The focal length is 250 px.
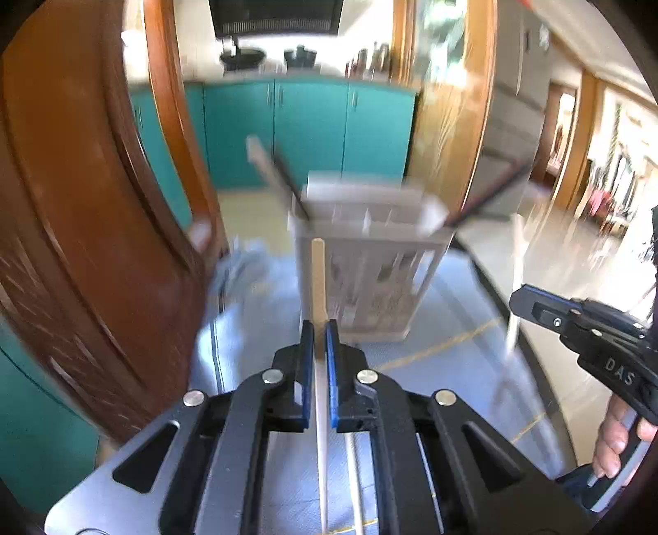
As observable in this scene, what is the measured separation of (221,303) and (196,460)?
30.2cm

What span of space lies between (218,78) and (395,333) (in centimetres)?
152.9

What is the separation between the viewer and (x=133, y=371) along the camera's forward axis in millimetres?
133

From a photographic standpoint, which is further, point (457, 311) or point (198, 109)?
point (198, 109)

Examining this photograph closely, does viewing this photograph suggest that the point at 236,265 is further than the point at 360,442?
Yes

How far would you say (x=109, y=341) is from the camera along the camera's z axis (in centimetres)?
11.6

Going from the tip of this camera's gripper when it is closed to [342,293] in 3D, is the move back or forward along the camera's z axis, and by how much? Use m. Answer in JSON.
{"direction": "forward", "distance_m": 0.113}

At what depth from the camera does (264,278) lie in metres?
0.37

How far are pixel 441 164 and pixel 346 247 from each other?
1206 millimetres

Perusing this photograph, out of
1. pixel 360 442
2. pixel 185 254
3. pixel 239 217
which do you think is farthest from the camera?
pixel 239 217

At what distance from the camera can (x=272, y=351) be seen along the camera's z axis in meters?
0.28

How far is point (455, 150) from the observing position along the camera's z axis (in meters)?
0.97

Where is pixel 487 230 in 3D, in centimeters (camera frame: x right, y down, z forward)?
(120.2, -25.0, 149.1)

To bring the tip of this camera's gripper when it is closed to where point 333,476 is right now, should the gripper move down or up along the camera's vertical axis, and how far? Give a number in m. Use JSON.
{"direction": "down", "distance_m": 0.160}

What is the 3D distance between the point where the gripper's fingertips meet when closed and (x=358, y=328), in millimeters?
165

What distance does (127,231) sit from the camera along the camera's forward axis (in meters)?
0.16

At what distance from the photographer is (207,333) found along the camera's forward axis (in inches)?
11.37

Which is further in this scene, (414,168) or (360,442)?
(414,168)

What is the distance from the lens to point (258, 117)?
49.24 inches

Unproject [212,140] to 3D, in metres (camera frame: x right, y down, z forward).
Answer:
(-0.639, -0.759, 1.297)

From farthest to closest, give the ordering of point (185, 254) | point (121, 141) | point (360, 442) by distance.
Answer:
point (185, 254) > point (360, 442) > point (121, 141)

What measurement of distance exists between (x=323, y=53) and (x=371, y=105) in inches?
26.38

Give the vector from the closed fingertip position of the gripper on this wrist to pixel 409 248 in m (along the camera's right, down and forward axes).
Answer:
(0.076, -0.049, 0.070)

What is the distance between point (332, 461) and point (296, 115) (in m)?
1.51

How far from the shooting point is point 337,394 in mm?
69

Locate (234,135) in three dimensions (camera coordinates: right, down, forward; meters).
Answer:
(-0.497, -0.775, 1.301)

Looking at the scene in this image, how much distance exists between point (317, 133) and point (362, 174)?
394 mm
